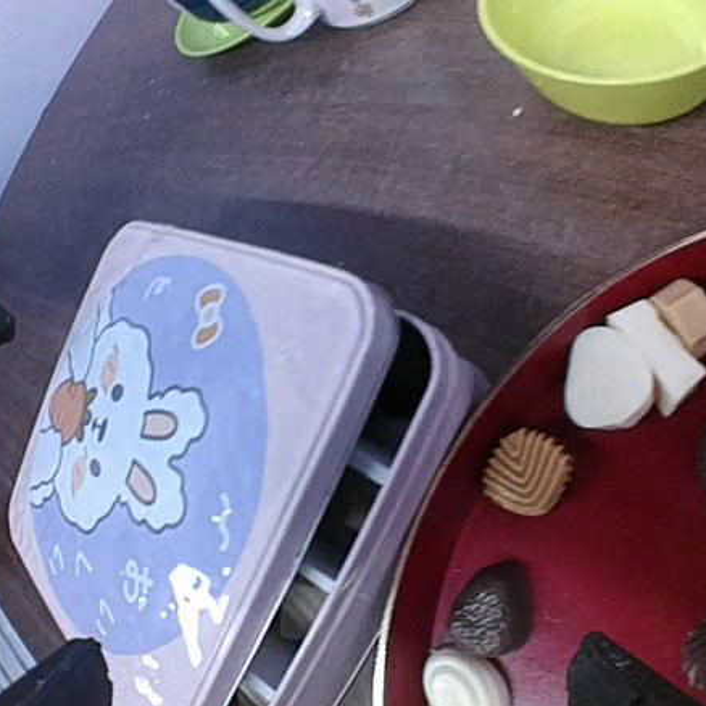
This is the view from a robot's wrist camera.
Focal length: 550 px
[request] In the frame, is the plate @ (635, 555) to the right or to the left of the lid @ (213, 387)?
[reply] Right
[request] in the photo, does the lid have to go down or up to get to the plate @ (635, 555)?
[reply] Down
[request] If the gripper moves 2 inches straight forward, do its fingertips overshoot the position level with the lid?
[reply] No
